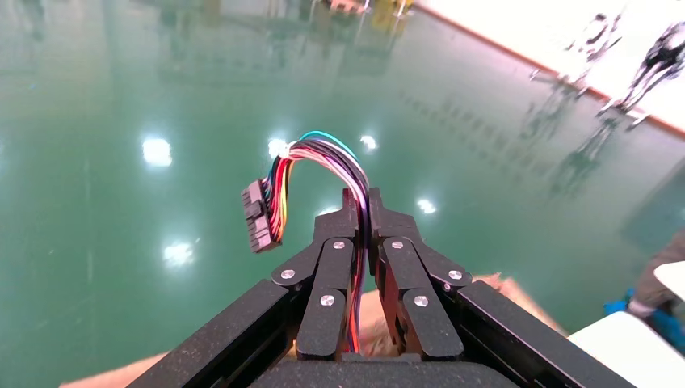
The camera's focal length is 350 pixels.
[request] How much distance separates the camera from the spot at [381, 327]? (Unit: millimeters)
[reply] 285
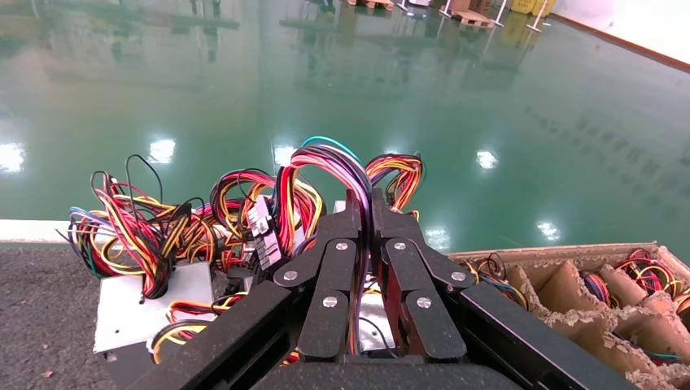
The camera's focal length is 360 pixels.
[request] How much distance separates the camera from the spot at [88, 280]? (Unit: millimeters)
[reply] 442
